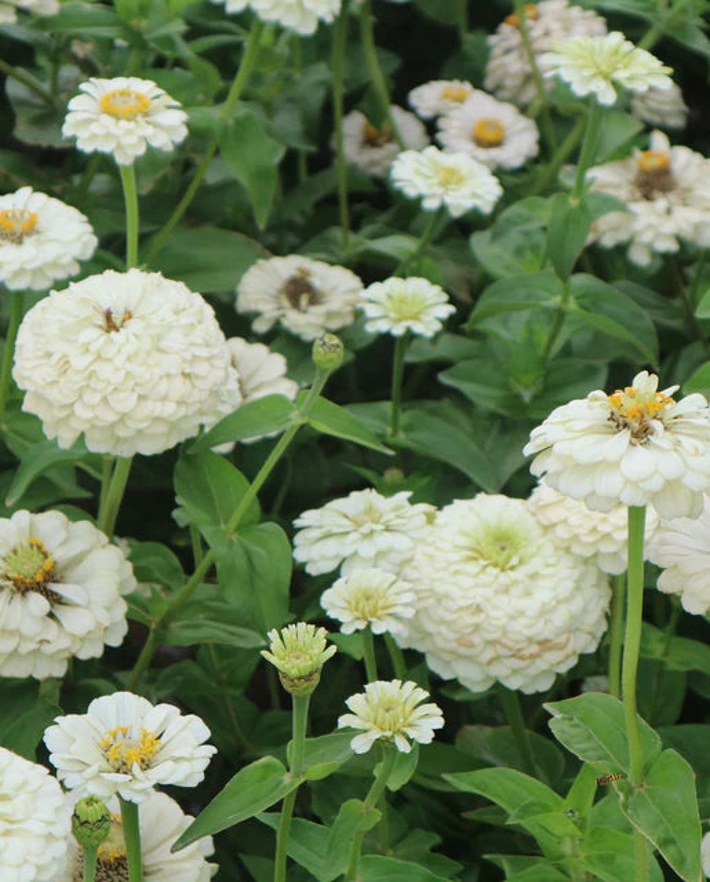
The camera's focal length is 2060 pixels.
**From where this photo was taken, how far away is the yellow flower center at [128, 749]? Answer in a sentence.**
It's 77.4 centimetres away.

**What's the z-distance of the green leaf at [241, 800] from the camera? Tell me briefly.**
80.2 centimetres from the camera.

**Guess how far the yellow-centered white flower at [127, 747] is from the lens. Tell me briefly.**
Estimated at 77.6 centimetres.

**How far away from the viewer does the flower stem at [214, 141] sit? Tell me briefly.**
Depth: 112.6 centimetres.

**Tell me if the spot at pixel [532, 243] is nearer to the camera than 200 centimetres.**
yes

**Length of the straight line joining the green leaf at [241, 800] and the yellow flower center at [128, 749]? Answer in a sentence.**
I'd say 5.5 centimetres.

